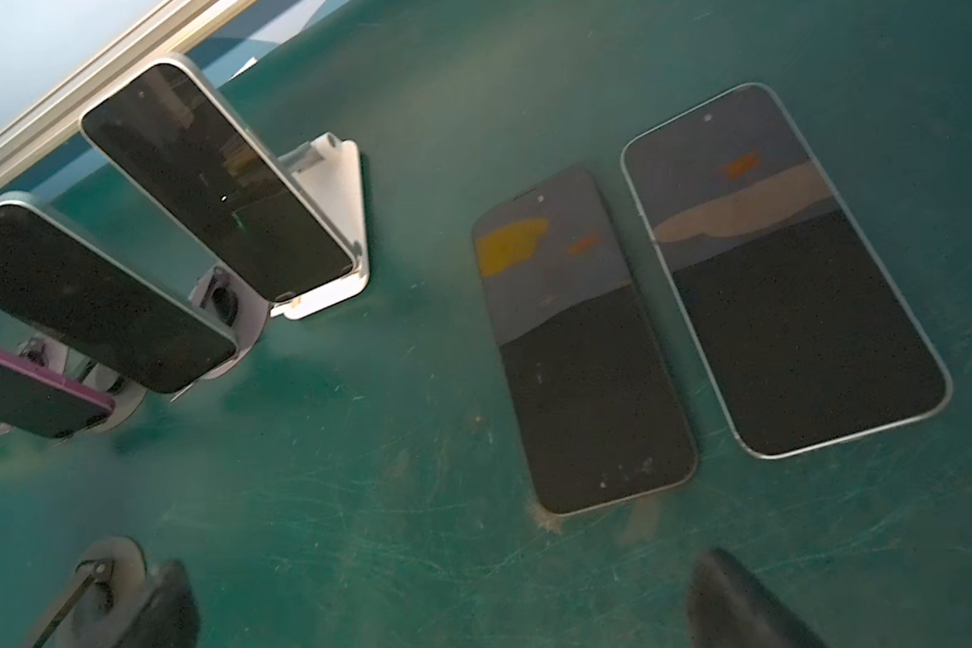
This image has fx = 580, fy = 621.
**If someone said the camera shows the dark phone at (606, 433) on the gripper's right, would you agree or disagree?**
Agree

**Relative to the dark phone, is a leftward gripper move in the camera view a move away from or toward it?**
Away from

